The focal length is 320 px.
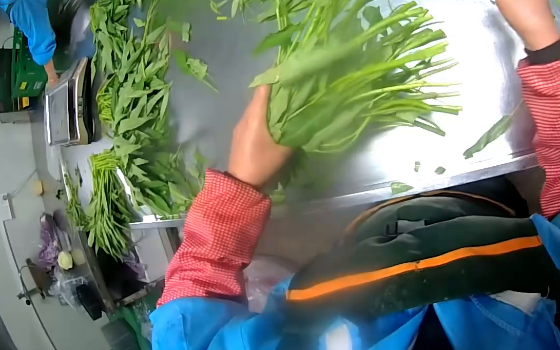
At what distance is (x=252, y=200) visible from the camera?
39.9 centimetres

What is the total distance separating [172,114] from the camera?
2.744ft

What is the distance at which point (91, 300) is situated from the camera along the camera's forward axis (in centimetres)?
157.8

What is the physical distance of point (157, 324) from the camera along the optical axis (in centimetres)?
35.6

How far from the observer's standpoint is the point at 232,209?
0.388 metres

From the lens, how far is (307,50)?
0.330 meters

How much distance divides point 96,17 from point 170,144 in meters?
0.626

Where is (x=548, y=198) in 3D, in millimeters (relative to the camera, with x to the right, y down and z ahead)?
(294, 38, 258)

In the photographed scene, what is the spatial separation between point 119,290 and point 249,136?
78.99 inches

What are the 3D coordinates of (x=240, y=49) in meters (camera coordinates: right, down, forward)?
(-0.094, -0.270, 0.652)

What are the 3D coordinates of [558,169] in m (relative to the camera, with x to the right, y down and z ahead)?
(0.282, 0.004, 0.232)

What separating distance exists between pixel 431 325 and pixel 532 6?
29.9cm

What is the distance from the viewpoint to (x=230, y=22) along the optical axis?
2.156ft

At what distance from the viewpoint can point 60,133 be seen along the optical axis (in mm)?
1118

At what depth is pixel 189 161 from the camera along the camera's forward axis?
80.8 cm
